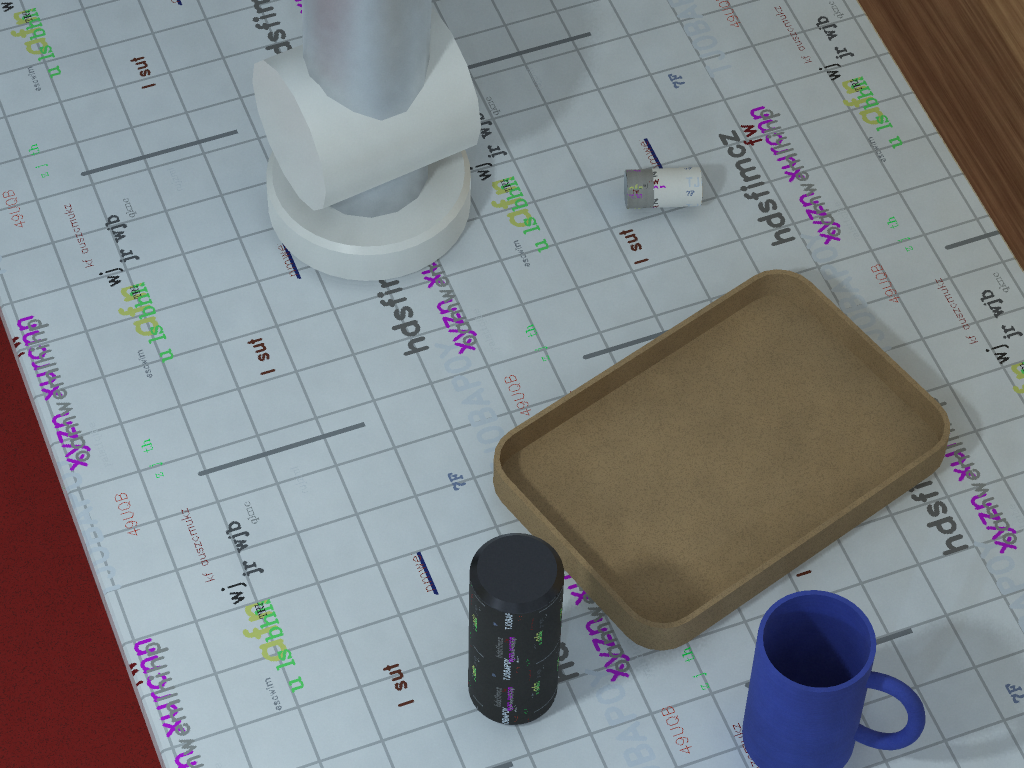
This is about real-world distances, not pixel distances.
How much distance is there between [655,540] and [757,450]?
3.73 inches

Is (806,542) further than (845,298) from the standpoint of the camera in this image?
No

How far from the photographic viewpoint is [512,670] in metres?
1.70

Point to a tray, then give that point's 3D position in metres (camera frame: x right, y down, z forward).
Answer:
[719,457], at (0.130, 0.046, 1.867)

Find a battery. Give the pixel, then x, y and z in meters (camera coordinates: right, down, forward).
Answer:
[663, 187], at (0.100, -0.130, 1.969)

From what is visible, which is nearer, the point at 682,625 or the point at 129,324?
the point at 682,625

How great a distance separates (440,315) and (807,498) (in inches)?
10.64

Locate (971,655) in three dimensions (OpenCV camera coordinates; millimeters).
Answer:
(276, 163, 1790)

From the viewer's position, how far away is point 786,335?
1924 mm

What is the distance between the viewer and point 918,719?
1.68 m

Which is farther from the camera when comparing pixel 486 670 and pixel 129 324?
pixel 129 324

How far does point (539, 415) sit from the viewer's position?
1856 millimetres

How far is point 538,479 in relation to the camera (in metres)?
1.85

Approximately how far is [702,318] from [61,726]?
2.688 ft

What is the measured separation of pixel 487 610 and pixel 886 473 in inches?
12.96

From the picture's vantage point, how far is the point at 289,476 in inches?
73.10

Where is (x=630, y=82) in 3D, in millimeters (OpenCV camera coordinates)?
(82, -208, 2053)

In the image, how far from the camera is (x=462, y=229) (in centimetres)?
196.6

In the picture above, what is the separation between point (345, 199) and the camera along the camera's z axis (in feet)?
6.31
